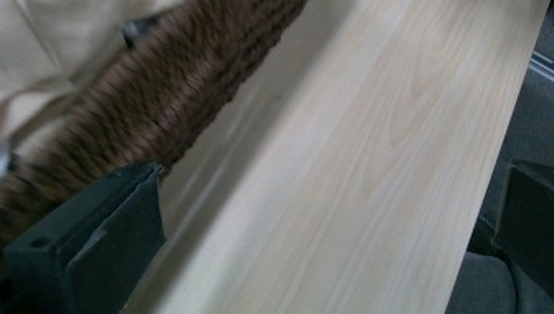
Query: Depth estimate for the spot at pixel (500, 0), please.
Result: 298 millimeters.
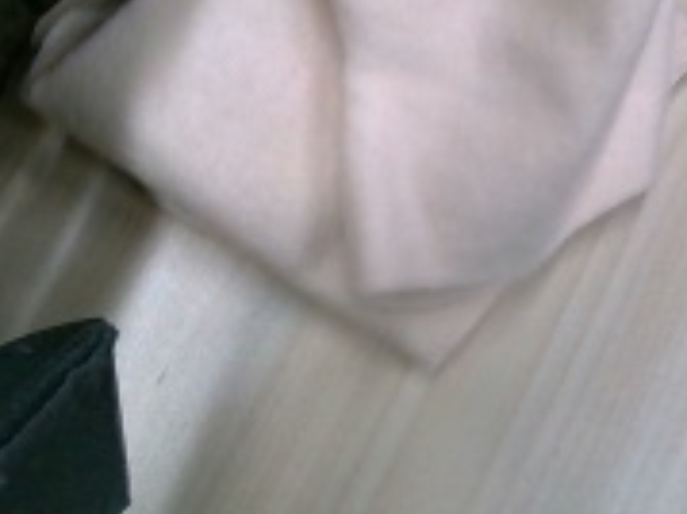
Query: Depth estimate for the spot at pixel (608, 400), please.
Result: 161 millimeters.
